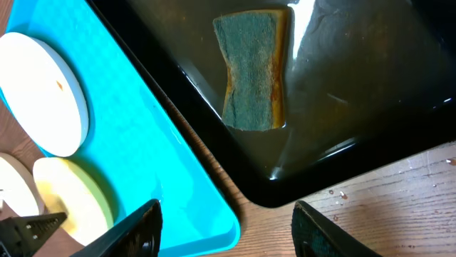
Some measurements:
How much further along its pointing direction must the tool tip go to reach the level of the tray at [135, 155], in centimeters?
20.6 cm
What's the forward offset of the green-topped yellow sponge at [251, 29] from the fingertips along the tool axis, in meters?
0.116 m
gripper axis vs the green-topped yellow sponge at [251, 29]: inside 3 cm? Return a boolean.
false
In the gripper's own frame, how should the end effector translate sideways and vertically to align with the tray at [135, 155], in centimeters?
12.8 cm left / 10.0 cm down
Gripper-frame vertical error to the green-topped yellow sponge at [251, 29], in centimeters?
6.6 cm up
